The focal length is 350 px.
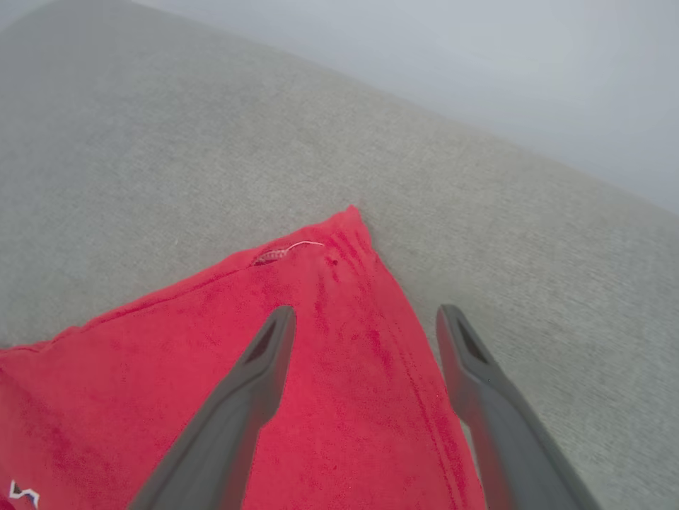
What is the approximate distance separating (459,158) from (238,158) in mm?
175

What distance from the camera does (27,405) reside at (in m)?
0.203

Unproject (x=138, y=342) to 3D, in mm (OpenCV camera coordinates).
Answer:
(-126, 55, 226)

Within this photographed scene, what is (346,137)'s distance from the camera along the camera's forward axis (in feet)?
0.947

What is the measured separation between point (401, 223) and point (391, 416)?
0.125 m

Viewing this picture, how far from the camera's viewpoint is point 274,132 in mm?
294

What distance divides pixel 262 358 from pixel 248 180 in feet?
0.689

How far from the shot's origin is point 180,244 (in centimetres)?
25.2

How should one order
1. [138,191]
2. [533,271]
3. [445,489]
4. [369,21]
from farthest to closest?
[369,21] > [138,191] > [533,271] > [445,489]

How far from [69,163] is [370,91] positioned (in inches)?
10.37

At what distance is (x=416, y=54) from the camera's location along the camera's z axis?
0.398 m

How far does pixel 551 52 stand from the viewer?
323 millimetres

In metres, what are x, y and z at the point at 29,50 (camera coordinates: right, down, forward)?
(-0.342, -0.225, 0.386)

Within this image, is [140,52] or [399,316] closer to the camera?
[399,316]

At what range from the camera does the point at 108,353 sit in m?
0.224

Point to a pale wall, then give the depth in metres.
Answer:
[612,71], 0.308 metres

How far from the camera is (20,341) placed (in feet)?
0.790

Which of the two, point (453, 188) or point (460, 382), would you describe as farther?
point (453, 188)
